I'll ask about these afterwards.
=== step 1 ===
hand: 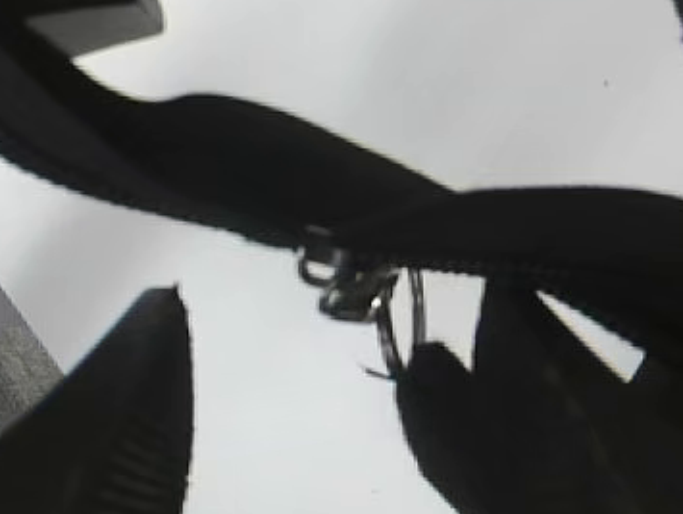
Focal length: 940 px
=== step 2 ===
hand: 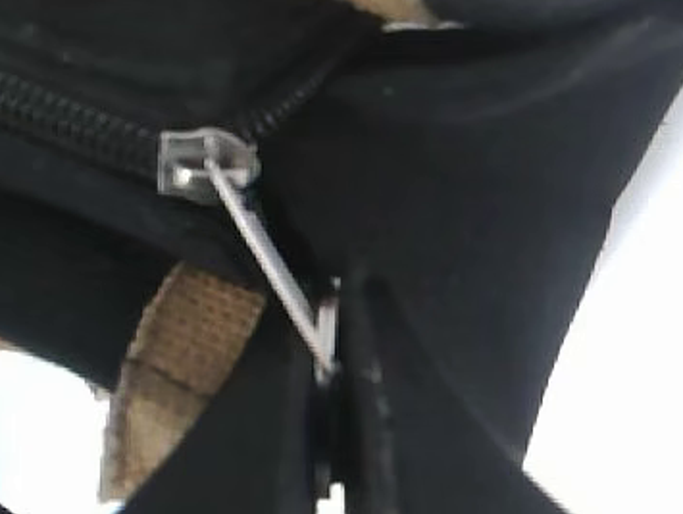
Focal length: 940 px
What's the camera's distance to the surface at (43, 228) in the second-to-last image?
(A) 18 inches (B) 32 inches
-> A
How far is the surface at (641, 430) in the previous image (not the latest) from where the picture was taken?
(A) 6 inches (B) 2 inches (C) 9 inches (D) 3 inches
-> D
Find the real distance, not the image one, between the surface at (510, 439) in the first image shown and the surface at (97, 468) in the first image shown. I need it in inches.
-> 2 inches.
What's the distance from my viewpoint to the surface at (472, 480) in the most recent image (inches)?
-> 3 inches.
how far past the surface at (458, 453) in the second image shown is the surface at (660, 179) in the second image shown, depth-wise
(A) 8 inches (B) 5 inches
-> A
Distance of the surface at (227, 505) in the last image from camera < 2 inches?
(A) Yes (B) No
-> B
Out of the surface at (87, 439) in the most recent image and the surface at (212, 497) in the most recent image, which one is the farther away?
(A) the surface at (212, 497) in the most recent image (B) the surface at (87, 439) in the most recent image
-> B
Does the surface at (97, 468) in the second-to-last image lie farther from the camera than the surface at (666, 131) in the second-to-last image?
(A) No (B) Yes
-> A
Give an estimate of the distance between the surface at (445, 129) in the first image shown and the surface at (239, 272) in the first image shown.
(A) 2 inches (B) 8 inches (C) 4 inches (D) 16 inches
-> C
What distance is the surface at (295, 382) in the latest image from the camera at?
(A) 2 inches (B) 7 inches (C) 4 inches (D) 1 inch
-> C
